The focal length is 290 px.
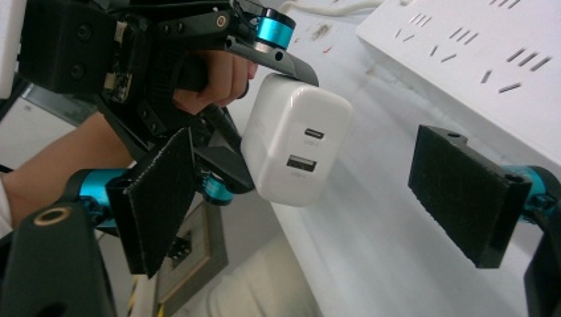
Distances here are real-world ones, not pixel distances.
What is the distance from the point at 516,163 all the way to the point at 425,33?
3.86 inches

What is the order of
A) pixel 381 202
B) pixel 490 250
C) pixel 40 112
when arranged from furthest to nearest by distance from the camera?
pixel 40 112 → pixel 381 202 → pixel 490 250

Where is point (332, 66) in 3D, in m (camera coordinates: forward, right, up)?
(0.302, 0.055, 0.096)

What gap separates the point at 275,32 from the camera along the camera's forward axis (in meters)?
0.12

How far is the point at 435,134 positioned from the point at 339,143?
0.03 meters

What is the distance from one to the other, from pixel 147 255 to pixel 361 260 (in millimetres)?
125

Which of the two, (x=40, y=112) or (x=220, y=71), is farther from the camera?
(x=40, y=112)

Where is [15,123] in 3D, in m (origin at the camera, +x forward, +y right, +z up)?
(2.766, -2.564, 0.336)

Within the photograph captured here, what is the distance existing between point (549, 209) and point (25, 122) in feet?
12.28

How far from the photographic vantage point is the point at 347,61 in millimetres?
288

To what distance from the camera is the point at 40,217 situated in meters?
0.06

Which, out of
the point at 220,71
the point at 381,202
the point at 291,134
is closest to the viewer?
the point at 291,134

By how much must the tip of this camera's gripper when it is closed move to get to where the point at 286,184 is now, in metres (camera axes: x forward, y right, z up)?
(0.001, -0.006, -0.004)

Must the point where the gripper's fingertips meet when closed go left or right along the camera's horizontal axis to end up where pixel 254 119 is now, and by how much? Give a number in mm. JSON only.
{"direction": "left", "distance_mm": 20}

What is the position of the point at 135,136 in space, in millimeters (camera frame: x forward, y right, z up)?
(156, -79, 12)

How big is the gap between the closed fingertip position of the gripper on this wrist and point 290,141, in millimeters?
14

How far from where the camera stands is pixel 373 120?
0.22 m

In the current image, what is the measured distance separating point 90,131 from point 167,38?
7.64 inches

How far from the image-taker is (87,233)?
0.06 m

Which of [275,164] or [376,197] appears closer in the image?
[275,164]

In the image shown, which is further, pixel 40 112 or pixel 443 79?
pixel 40 112

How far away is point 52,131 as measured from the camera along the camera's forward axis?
2.89 metres

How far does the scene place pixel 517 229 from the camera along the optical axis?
0.12 meters

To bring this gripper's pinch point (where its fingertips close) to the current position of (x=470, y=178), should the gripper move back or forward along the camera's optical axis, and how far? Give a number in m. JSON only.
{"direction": "back", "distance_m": 0.035}

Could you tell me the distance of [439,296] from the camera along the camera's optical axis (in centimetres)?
12.9

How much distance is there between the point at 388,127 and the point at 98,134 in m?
0.27

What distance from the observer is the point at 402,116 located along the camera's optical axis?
199 millimetres
